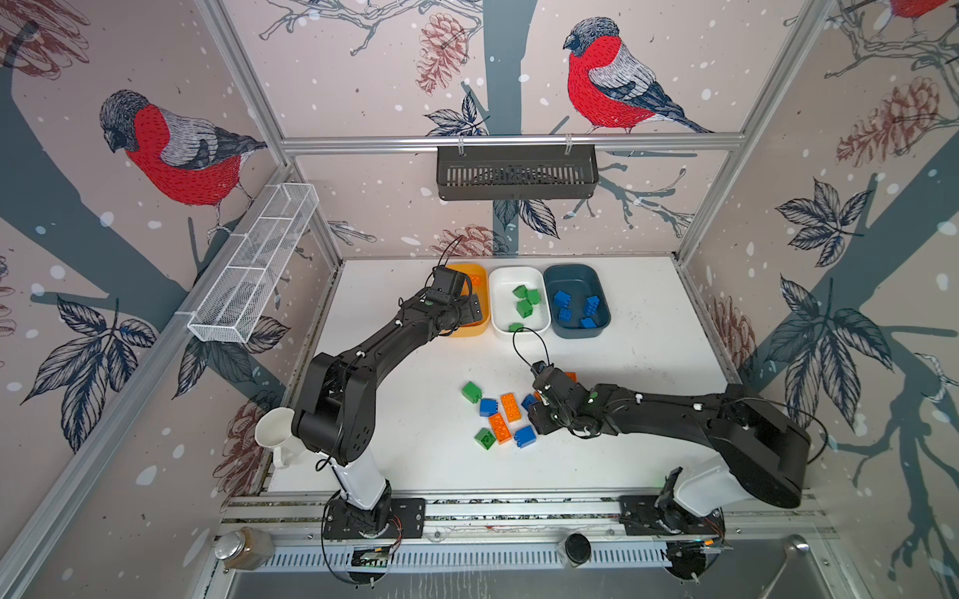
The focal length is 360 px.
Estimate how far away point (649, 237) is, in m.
1.222
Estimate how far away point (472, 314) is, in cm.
84.7
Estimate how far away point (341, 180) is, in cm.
105.5
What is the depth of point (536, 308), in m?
1.095
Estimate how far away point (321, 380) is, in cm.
47.8
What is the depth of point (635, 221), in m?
1.176
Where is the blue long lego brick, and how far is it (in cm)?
(592, 303), 103.4 cm
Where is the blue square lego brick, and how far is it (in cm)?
(562, 299), 108.7 cm
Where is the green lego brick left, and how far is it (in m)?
(473, 393), 0.902 m
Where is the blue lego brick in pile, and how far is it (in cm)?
(486, 404), 89.5 cm
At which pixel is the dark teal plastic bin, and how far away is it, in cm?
(579, 308), 108.6 cm
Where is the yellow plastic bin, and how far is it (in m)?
(480, 269), 1.120 m
